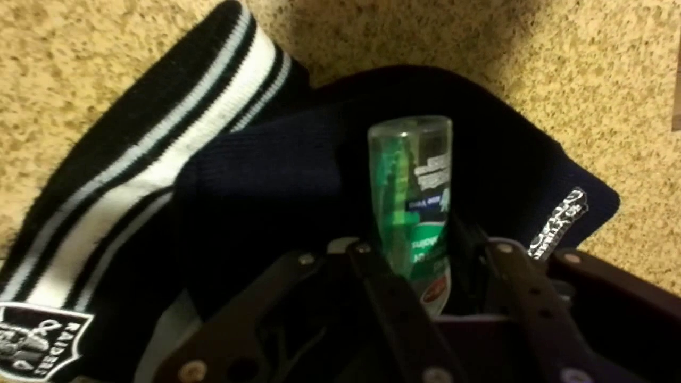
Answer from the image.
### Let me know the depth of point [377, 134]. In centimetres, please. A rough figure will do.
Around 14 centimeters.

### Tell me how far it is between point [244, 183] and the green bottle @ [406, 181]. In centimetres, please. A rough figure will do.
Around 8 centimeters.

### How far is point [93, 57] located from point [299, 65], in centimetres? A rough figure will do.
Around 10 centimeters.

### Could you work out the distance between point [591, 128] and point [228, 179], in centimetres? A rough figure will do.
Around 25 centimeters.

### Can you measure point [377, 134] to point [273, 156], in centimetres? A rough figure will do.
Around 6 centimeters.

